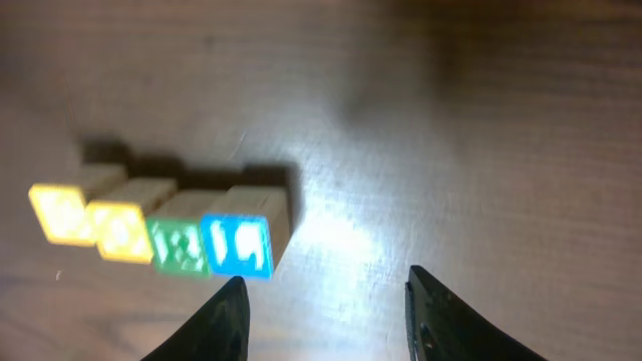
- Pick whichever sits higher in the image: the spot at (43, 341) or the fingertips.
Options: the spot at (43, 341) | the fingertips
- the fingertips
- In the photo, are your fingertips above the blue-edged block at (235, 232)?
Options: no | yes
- no
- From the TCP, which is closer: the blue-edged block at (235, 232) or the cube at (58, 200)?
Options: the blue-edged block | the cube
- the blue-edged block
